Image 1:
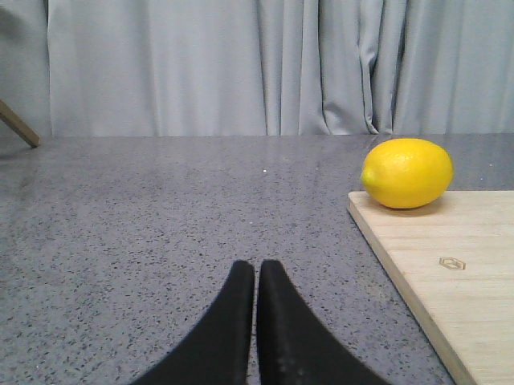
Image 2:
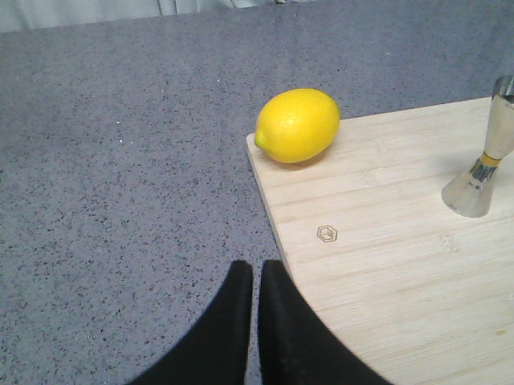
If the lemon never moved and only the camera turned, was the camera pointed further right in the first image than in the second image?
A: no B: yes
A
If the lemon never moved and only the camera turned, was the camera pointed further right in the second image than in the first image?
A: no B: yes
B
